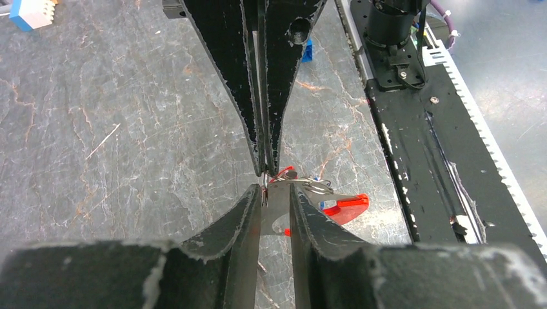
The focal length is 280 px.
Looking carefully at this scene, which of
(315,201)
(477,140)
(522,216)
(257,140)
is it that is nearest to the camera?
(257,140)

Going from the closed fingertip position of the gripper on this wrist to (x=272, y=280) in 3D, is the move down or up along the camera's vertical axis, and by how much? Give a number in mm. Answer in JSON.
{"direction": "down", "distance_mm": 117}

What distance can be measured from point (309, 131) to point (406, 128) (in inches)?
4.96

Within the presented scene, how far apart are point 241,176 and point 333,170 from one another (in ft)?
0.38

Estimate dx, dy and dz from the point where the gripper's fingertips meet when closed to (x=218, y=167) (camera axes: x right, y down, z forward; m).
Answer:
(-0.076, -0.002, 0.220)

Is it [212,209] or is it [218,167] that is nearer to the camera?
[212,209]

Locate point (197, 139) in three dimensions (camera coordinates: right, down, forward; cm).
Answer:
(-11.4, -2.3, 39.4)

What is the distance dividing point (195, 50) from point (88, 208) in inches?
11.58

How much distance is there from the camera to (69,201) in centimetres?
37.1

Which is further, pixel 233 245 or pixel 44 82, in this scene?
pixel 44 82

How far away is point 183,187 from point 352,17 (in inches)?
15.14

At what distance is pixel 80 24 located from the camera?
0.55m

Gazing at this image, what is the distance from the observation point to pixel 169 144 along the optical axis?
39.4cm

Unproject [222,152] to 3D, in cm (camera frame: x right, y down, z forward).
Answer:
(-7.5, -0.3, 37.9)

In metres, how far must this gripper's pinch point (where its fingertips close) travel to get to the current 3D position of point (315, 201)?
0.03

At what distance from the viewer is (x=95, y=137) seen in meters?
0.41

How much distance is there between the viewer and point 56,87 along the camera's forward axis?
473 mm

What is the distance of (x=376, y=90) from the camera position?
39.5 centimetres

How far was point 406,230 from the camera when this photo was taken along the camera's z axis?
309mm

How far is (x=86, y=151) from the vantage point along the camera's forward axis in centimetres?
40.5

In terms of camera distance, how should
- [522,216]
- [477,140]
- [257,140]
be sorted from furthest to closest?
[477,140], [522,216], [257,140]

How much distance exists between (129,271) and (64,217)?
1.400ft

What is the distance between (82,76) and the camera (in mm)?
478

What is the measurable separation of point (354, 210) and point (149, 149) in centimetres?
31.4

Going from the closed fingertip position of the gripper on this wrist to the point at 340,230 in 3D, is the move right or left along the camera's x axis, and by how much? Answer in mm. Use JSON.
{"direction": "right", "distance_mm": 21}

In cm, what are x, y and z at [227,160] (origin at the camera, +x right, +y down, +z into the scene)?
(-6.7, 0.7, 37.3)

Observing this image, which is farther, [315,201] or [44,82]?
[44,82]
